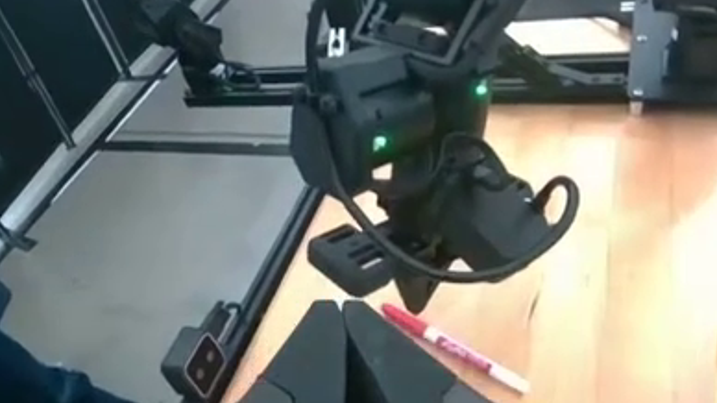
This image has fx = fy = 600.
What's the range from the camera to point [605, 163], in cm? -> About 62.7 cm
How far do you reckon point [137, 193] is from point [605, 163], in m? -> About 1.812 m
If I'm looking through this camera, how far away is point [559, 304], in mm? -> About 513 mm
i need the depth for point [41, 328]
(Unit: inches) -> About 66.2 in
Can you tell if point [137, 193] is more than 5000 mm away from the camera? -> No
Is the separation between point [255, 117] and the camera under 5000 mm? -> Yes
